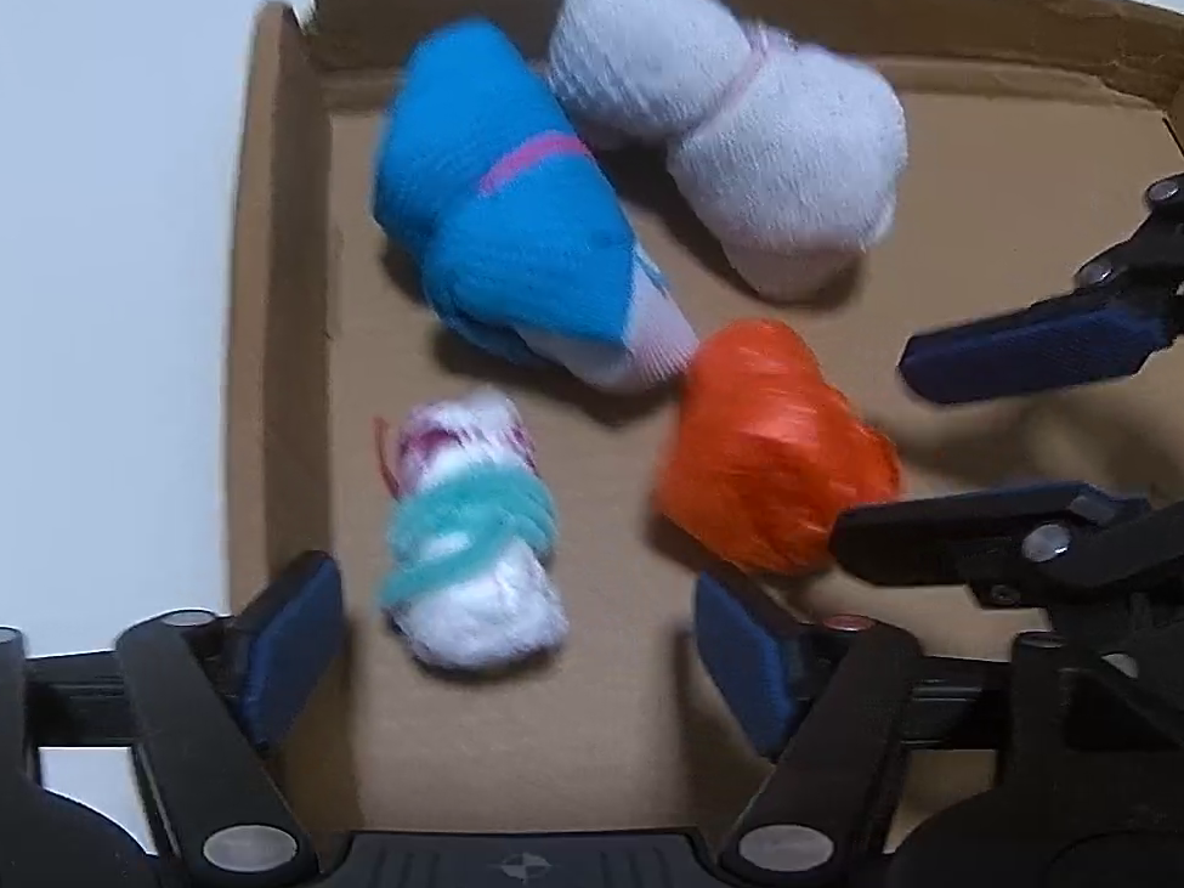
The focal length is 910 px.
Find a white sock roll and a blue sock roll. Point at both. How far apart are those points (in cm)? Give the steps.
White sock roll: pixel (757, 146), depth: about 17.9 cm
Blue sock roll: pixel (513, 231), depth: about 17.1 cm
Gap in the image plane: about 5.4 cm
Depth gap = 17.9 - 17.1 = 0.8 cm
Distance = sqrt(gap in the image plane^2 + depth gap^2) = sqrt(5.4^2 + 0.8^2) = 5.5 cm
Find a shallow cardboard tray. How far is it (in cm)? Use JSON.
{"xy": [270, 301], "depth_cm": 16.6}
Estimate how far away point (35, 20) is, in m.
0.257
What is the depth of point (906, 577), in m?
0.161
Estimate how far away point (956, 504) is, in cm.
15.1
